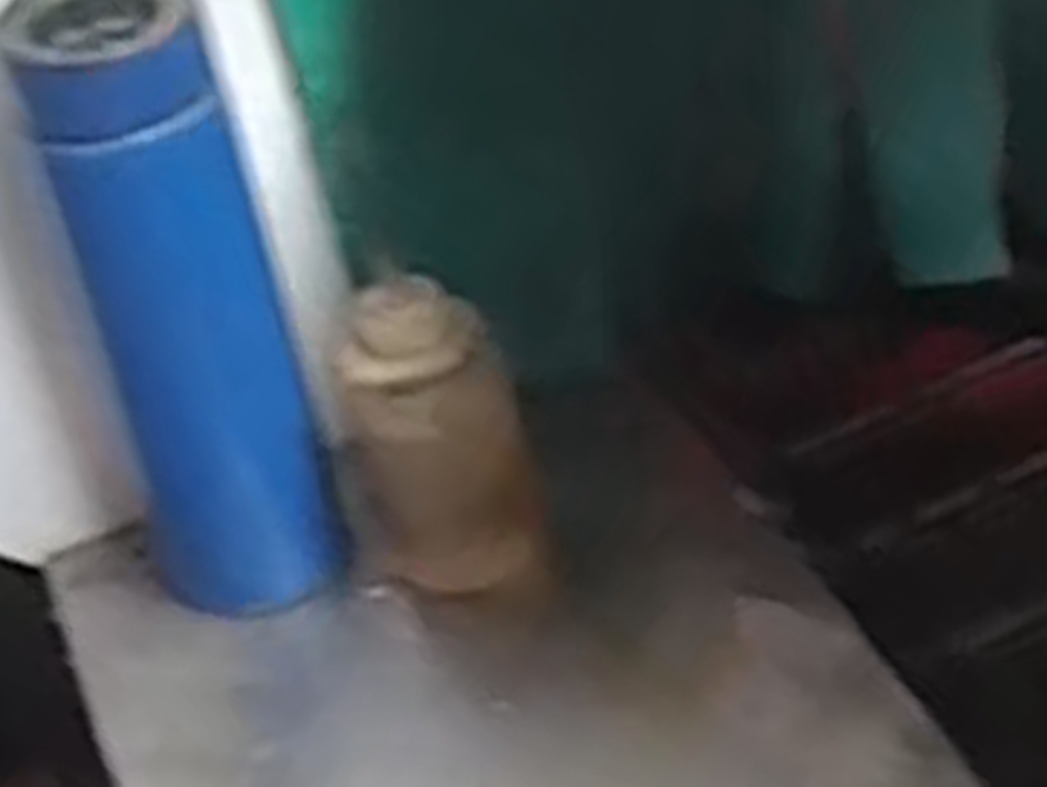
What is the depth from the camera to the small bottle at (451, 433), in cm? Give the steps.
Edge pixels: (392, 276), (475, 594)
Physical size across the view: about 11.1 cm
Size in the image = sqrt((475 - 392)^2 + (594 - 276)^2) = 329 px
Focal length: about 1930 px
Depth = focal length * physical size / size in the image = 1930 * 11.1 / 329 = 65.1 cm
